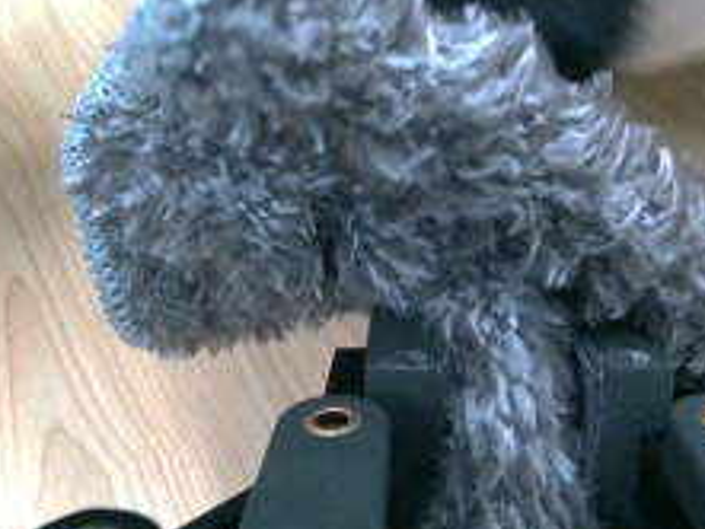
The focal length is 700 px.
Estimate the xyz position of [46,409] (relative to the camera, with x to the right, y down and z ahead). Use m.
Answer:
(-0.082, 0.040, 0.199)

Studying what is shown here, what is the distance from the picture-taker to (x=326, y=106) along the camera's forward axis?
78 millimetres

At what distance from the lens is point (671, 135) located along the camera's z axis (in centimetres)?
18.8

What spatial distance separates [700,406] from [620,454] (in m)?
0.011

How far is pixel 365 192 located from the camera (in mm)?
83

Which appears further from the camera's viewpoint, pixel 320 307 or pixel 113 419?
pixel 113 419

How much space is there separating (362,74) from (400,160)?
1.0cm

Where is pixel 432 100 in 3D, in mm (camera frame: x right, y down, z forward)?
(9, -18, 77)

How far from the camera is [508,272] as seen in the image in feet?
0.265

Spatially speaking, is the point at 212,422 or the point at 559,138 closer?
the point at 559,138

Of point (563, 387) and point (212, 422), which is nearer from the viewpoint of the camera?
point (563, 387)

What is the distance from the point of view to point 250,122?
81mm

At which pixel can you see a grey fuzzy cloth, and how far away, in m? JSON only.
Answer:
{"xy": [397, 192], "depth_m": 0.081}

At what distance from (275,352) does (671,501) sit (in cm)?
13.0

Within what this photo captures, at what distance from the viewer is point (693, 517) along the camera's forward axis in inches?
2.36

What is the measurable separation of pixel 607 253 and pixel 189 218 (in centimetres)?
5.0

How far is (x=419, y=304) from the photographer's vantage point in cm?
8.6

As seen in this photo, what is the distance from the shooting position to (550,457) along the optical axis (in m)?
0.076
